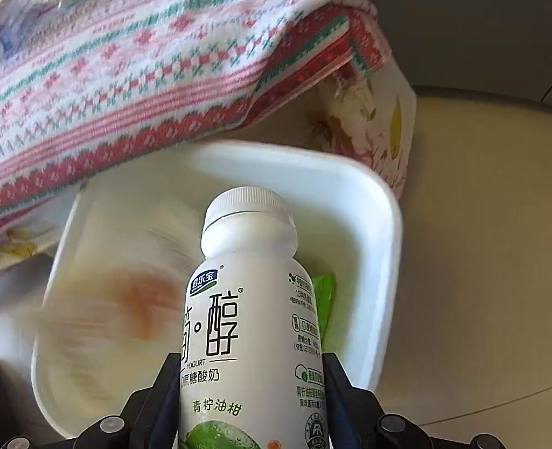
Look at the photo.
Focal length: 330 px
> Does the camera see point column 467, row 60 from a shorter distance than point column 42, row 401? Return a boolean.
False
> From the camera's point of view, is point column 468, row 142 or point column 416, row 268 farther away?
point column 468, row 142
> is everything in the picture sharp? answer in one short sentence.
no, the left side inside the white bin is smeared by motion blur.
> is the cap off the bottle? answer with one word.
no
> Could you estimate how far point column 426, row 273 is from the camera? (Unit: inches) Leave out the unit.
16.8
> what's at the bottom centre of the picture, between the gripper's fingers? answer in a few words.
a white yogurt bottle
> Checking: how far is the white bottle @ column 251, row 383 from my camera right now? (Unit: inches) Leave out the unit.
3.2
